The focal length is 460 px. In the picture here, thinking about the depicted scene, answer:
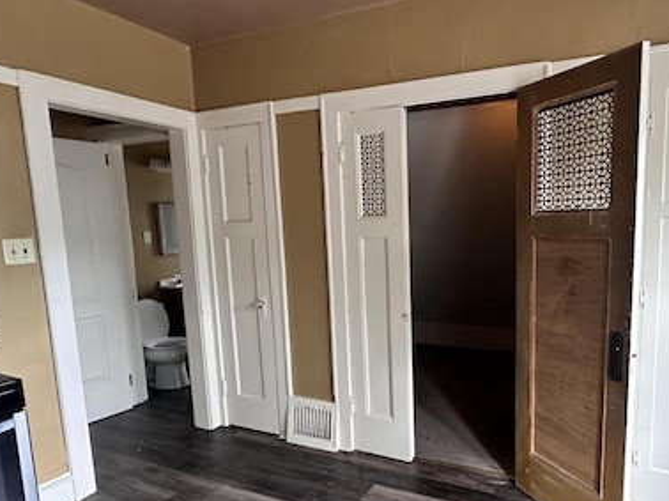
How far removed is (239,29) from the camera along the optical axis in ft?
10.1

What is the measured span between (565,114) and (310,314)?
189 centimetres

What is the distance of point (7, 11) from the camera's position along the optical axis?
2.58 metres

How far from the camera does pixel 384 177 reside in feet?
8.69

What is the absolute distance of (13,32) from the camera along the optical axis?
2595 mm

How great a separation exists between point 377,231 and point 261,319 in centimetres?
107

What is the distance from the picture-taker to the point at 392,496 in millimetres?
2325

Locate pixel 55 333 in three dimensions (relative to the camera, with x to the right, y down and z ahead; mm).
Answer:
(-1370, 443, 2666)

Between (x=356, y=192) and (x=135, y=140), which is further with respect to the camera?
(x=135, y=140)

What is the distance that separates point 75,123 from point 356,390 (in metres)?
2.96

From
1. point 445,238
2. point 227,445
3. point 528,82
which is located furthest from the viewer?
point 445,238

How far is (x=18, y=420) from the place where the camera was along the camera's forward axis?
1.88 meters

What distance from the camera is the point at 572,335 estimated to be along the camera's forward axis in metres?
1.88

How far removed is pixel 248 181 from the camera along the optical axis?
10.4ft

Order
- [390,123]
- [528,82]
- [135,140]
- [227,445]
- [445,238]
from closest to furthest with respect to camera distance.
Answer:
[528,82] < [390,123] < [227,445] < [135,140] < [445,238]

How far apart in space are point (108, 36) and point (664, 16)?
2.88 m

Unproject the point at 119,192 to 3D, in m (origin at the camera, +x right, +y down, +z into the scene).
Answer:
(-1.60, -0.43, 4.06)

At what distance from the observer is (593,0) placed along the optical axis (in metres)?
2.01

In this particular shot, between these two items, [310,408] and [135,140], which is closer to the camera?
[310,408]

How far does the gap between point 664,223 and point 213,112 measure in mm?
2779

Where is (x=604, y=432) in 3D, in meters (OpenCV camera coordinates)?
(1.12, 0.76, 1.69)

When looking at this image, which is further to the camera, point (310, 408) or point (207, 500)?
point (310, 408)

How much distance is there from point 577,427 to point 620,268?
30.3 inches
